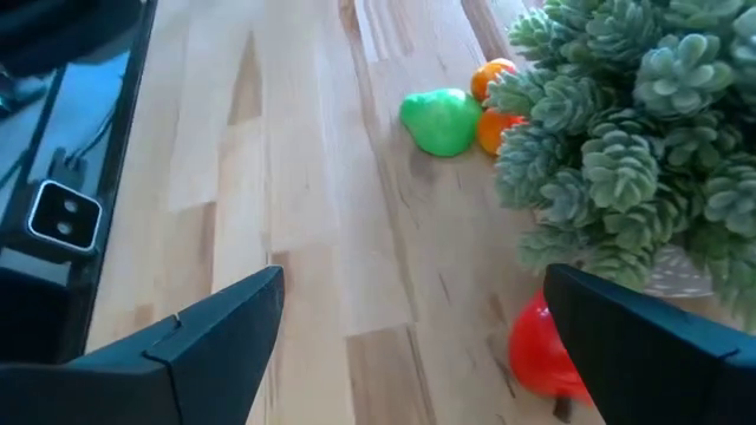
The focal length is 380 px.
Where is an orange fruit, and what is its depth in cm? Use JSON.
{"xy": [484, 71], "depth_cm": 24.3}
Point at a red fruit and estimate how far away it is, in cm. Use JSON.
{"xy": [541, 365], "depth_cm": 17.2}
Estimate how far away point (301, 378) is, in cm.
20.9
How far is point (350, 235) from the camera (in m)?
0.242
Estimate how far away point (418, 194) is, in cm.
24.4
